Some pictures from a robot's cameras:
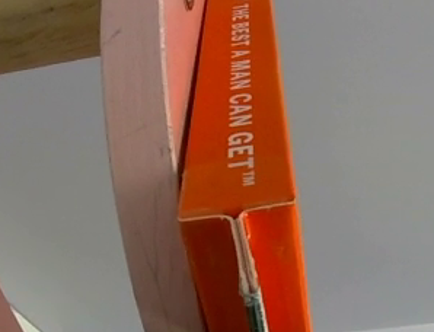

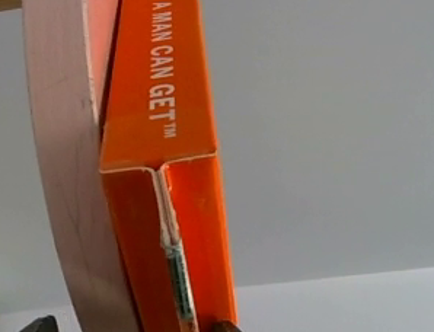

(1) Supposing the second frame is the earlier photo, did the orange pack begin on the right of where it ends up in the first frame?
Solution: No
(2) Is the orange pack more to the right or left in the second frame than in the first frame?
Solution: Left
